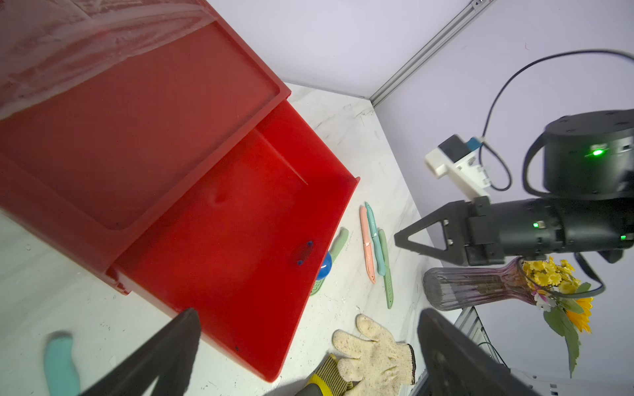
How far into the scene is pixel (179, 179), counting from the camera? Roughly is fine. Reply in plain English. I'd estimate 0.13 meters.
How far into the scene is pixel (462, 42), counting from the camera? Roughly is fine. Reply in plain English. I'd estimate 0.64 meters.
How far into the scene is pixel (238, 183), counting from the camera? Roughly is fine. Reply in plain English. I'd estimate 0.23 meters.
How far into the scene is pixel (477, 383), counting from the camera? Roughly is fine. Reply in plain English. I'd estimate 0.06 meters.
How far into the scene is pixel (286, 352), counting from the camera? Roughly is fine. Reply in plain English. I'd estimate 0.14 meters.
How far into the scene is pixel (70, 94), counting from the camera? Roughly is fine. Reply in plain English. I'd estimate 0.11 meters.
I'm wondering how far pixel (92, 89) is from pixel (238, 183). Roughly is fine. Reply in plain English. Around 0.13 meters.
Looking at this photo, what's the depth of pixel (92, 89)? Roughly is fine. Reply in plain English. Around 0.12 meters.
